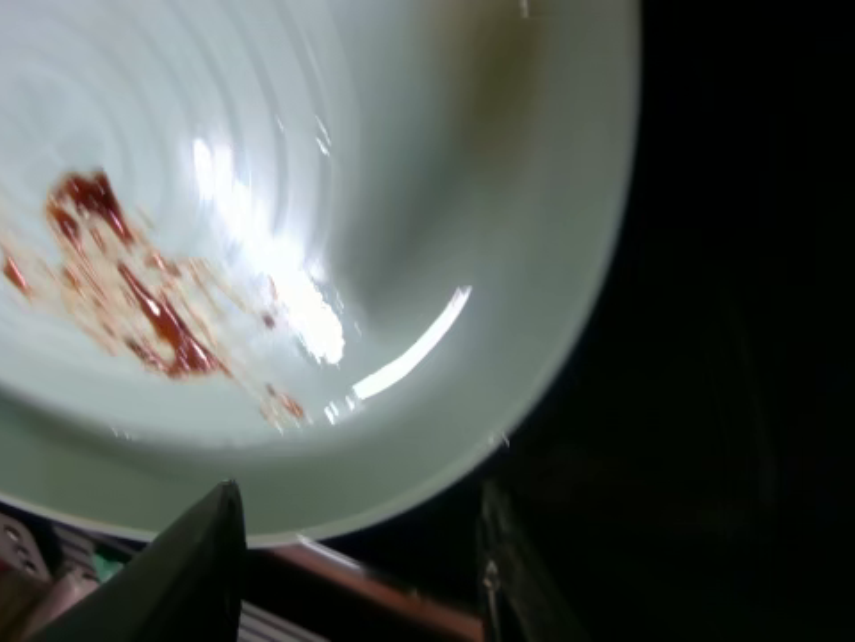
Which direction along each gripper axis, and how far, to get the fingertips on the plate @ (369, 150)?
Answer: right 0.2 centimetres, up 5.7 centimetres, forward 2.1 centimetres
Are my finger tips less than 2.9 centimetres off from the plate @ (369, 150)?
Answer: no
